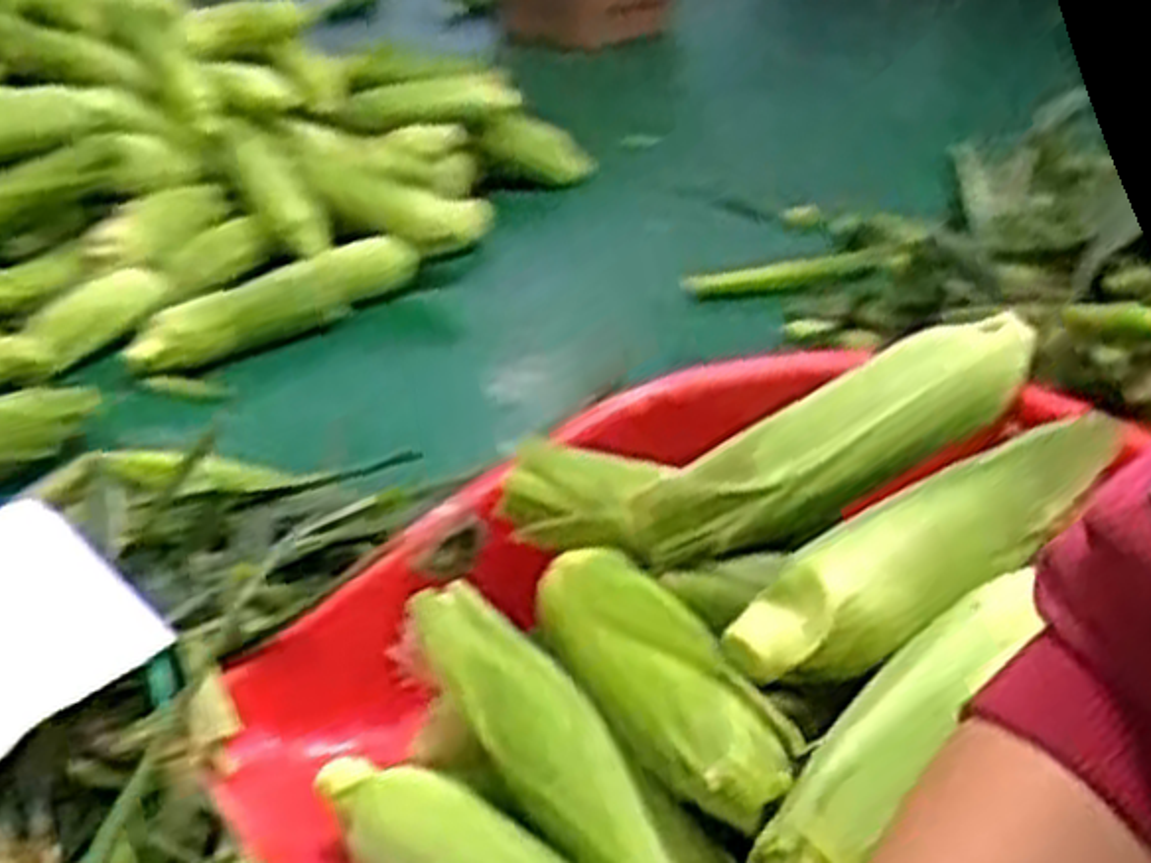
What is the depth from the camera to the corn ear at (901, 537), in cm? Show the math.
Opposite edges: (743, 672), (1112, 419)
True size across the line of sight ~ 19.7 cm
Size in the image = sqrt((1112 - 743)**2 + (672 - 419)**2) = 447 px
Focal length ~ 1550 px
Distance from the camera = focal length * true size / size in the image = 1550 * 19.7 / 447 = 68.3 cm
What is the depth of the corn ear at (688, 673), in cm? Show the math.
Opposite edges: (553, 559), (771, 805)
True size across the line of sight ~ 14.3 cm
Size in the image = sqrt((771 - 553)**2 + (805 - 559)**2) = 329 px
Distance from the camera = focal length * true size / size in the image = 1550 * 14.3 / 329 = 67.4 cm
